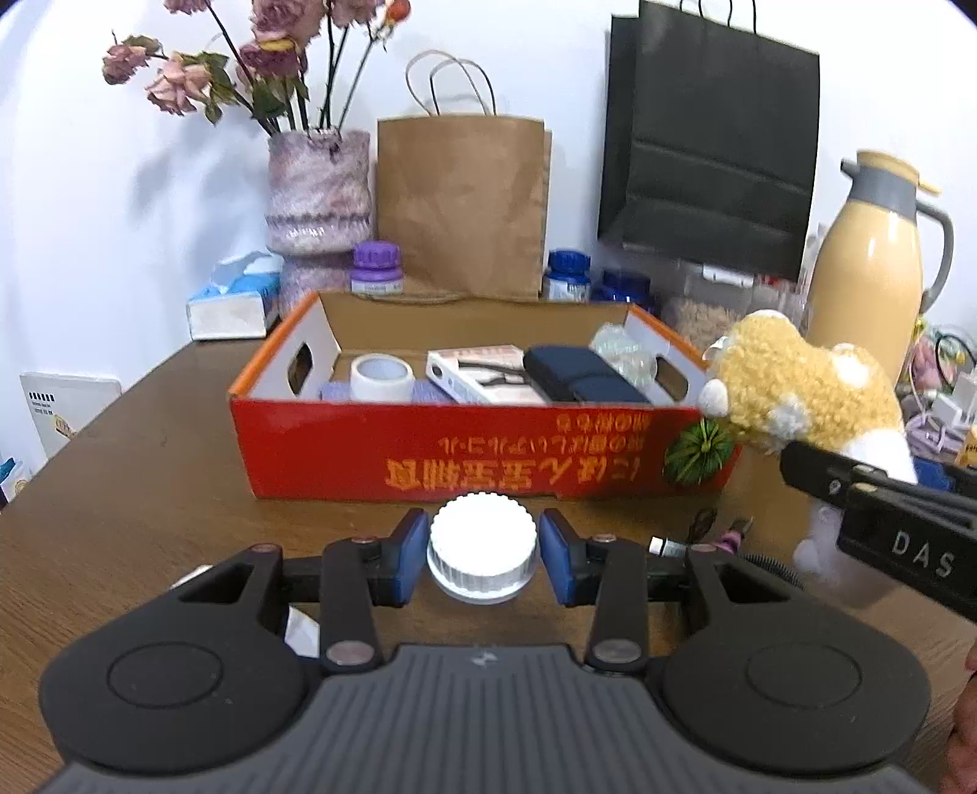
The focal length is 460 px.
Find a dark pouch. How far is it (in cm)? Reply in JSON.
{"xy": [581, 372], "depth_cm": 32.8}
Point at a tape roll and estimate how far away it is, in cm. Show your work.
Position in the image: (382, 377)
Edges: (349, 377), (415, 379)
Apparent span = √((415 - 349)² + (379 - 377)²) = 66 px
Real span ≈ 5.2 cm
Depth = focal length · real span / apparent span = 460 · 5.2 / 66 = 36.2 cm
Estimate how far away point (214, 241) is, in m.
0.576
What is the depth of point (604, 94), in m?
0.484
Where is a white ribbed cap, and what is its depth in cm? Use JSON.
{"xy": [482, 543], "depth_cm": 13.7}
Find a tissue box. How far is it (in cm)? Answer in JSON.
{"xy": [235, 297], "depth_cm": 45.9}
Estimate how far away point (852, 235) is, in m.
0.325
